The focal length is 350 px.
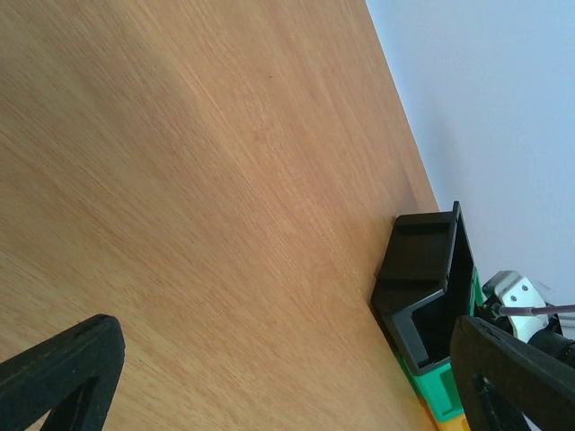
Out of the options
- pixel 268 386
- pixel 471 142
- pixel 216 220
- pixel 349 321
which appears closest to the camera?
pixel 216 220

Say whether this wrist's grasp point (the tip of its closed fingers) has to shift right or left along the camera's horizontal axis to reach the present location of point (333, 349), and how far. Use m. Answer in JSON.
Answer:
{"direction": "right", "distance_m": 0.045}

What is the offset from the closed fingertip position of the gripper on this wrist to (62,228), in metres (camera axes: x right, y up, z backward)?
(-0.098, 0.027, -0.057)

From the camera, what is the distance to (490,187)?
0.625 metres

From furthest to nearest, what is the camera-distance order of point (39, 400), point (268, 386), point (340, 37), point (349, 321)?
point (340, 37) → point (349, 321) → point (268, 386) → point (39, 400)

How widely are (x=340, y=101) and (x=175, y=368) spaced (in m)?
0.303

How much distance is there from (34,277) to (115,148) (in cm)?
6.9

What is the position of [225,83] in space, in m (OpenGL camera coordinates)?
(-0.041, 0.088, -0.240)

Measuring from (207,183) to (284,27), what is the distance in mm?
173

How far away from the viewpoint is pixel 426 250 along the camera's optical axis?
405 millimetres

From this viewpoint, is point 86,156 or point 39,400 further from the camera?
point 86,156

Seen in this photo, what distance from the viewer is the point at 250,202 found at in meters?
0.250

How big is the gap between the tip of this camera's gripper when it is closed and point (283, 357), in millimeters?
185

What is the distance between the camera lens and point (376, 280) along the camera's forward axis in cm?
41.1

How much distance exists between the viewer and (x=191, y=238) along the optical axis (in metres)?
0.207

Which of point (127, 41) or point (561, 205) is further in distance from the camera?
point (561, 205)

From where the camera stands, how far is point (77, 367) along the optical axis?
0.076 m

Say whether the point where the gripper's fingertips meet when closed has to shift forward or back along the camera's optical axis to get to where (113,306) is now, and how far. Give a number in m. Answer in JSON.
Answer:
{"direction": "forward", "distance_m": 0.072}

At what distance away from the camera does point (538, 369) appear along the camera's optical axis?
6.5cm

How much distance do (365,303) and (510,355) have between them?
1.059 feet

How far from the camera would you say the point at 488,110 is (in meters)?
0.529

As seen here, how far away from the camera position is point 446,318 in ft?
1.457

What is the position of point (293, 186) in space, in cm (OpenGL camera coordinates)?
(0.7, 2.2, -29.4)

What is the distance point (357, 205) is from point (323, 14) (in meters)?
0.204

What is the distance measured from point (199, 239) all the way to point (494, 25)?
1.561ft

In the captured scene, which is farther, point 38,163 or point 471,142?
point 471,142

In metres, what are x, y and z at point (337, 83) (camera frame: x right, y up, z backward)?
(0.057, 0.139, -0.376)
